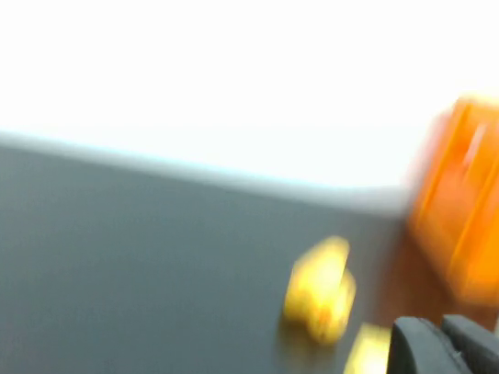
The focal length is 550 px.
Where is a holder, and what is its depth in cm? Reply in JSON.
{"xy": [472, 211], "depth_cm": 48.3}
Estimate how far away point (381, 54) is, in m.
0.552
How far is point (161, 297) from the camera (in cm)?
40.0
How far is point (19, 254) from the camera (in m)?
0.410
